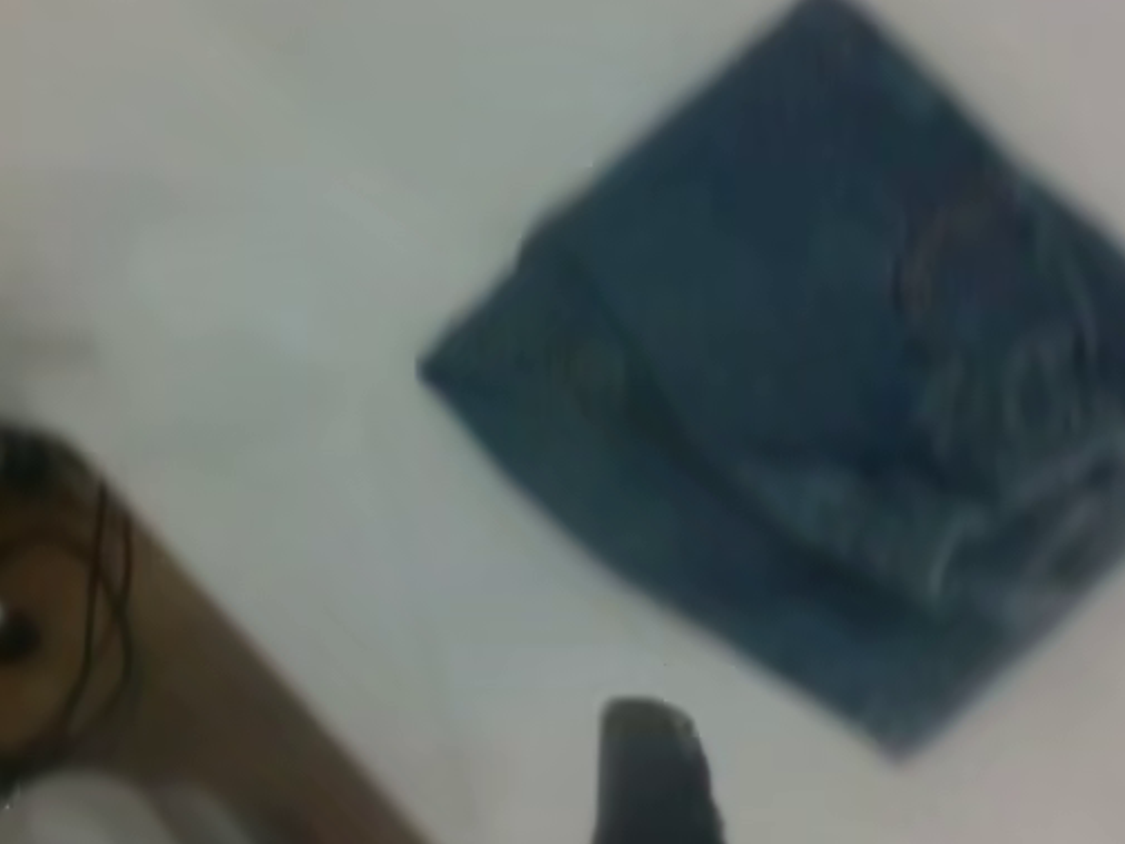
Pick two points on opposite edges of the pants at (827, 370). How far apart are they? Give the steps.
Physical size ≈ 25.4 cm
Edge pixels: (606, 171), (1077, 597)
Apparent size = √((1077 - 606)² + (597 - 171)²) = 635 px
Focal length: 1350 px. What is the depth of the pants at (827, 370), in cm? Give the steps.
Distance = focal length × physical size / apparent size = 1350 × 25.4 / 635 = 54.0 cm
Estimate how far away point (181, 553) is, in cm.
57.8
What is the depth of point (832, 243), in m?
0.57
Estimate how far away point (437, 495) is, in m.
0.57
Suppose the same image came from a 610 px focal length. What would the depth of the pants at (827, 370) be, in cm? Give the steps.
Distance = focal length × physical size / apparent size = 610 × 25.4 / 635 = 24.4 cm
